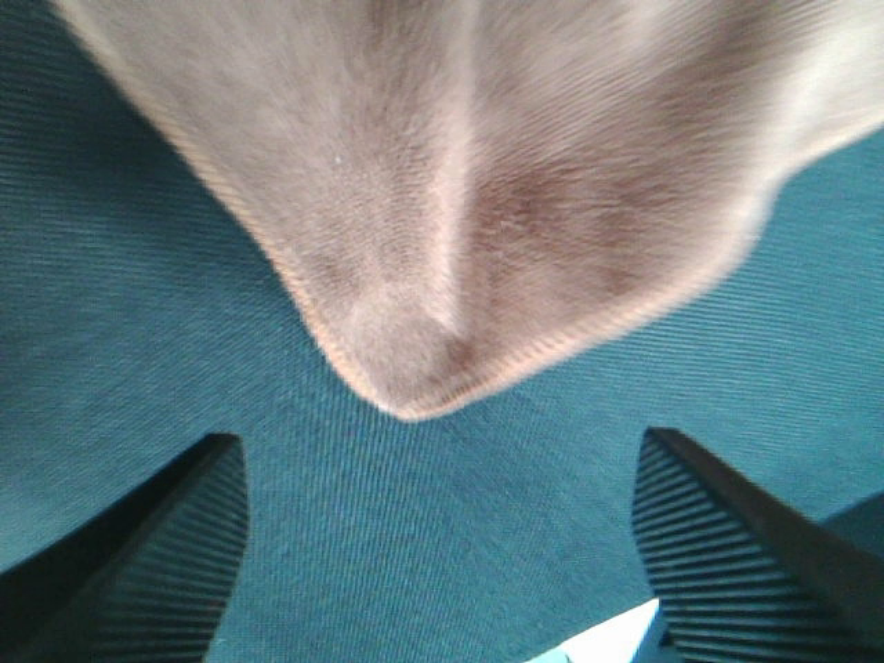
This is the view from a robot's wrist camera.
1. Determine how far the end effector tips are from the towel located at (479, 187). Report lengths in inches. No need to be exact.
3 inches in a straight line.
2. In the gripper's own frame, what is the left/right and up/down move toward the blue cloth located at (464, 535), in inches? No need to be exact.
The move is 0 inches right and 4 inches down.
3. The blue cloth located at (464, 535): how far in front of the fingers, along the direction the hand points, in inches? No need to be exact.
About 4 inches.
